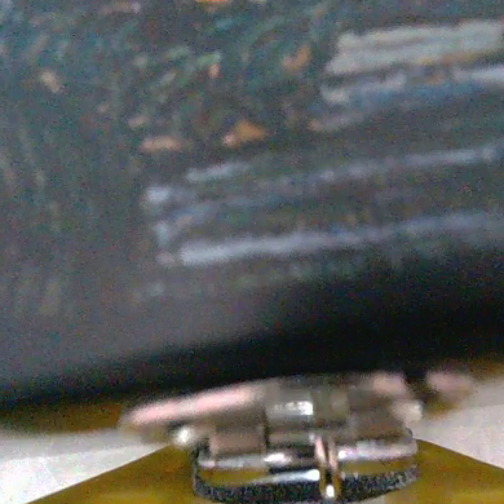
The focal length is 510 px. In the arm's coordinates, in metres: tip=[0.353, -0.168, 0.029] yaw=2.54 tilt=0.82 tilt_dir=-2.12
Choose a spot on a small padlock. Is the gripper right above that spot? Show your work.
Small padlock: pixel (305, 437)
Spot straight below the gripper: (304, 468)
Offset right in the image ≈ 0.001 m
Offset up in the image ≈ 0.003 m
Image right, in the arm's axes = (cos(yaw), sin(yaw)) = (cos(2.54), sin(2.54)) = (-0.824, 0.566)
Image up, in the arm's axes = (-sin(yaw), cos(yaw)) = (-0.566, -0.824)
Move = offset right × image right + offset up × image up = 0.001 × (-0.824, 0.566) + 0.003 × (-0.566, -0.824) = (-0.003, -0.002) m
Goal = tip + move = (0.353, -0.168) + (-0.003, -0.002) = (0.350, -0.170) m
Distance to move = √((-0.003)² + (-0.002)²) = 0.004 m
Lined up (within 0.02 m)? 0.004 < 0.02, so yes
